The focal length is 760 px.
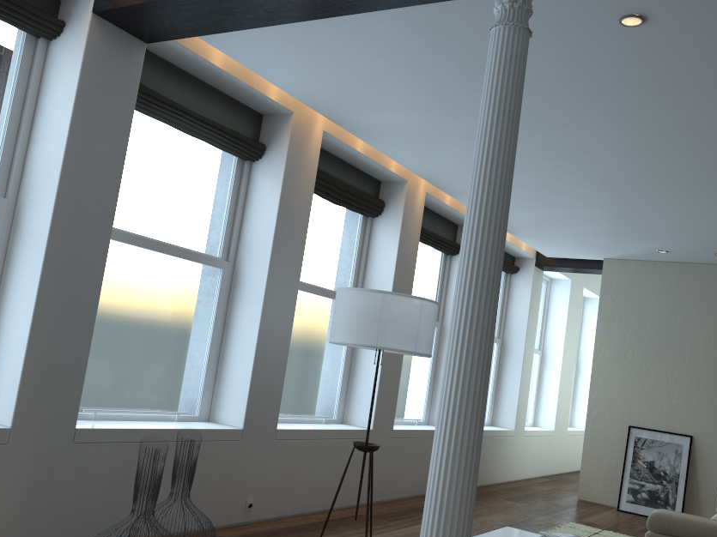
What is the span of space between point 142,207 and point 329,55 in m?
1.57

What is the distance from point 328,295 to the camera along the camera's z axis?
6740mm

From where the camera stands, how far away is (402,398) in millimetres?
8058

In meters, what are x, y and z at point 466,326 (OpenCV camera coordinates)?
(0.39, 0.21, 2.76)

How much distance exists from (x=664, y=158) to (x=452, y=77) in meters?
1.88

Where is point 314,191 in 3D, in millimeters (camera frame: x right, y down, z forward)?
(-370, -647, 6414)

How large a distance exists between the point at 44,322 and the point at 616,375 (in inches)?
285

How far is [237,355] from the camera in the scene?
18.0ft

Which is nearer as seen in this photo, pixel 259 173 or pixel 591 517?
pixel 259 173

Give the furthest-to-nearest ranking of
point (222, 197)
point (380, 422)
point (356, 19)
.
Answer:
point (380, 422) → point (222, 197) → point (356, 19)

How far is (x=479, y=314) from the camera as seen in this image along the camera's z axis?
2.76 meters

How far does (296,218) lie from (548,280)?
7.14 meters

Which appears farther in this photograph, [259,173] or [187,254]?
[259,173]

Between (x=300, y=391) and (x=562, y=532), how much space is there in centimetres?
271

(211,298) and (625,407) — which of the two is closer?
(211,298)

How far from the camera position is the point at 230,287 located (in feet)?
18.5

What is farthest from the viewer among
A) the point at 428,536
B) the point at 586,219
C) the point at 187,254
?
the point at 586,219

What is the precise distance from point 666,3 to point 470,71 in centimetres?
126

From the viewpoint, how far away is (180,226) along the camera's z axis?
523 cm

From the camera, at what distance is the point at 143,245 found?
490 cm

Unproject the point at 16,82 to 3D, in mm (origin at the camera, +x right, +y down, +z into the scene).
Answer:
(-1854, -1008, 4116)

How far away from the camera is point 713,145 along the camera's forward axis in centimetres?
503

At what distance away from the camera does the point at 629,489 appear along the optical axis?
884 centimetres
